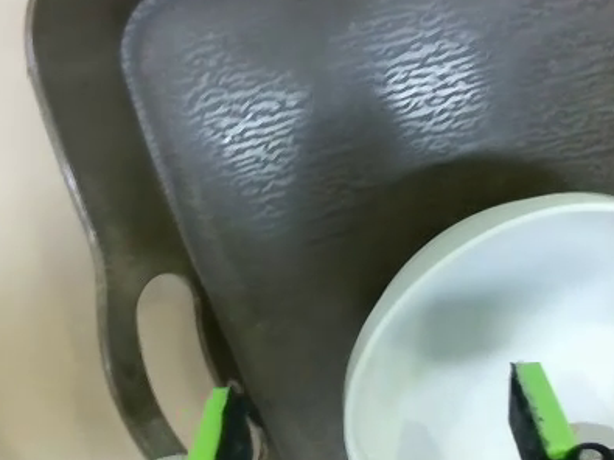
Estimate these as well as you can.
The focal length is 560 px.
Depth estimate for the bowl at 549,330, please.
roughly 17.3cm
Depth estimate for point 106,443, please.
roughly 19.4cm
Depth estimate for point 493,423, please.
roughly 17.9cm
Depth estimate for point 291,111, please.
roughly 15.9cm
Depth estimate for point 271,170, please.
roughly 16.4cm
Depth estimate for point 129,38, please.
roughly 14.6cm
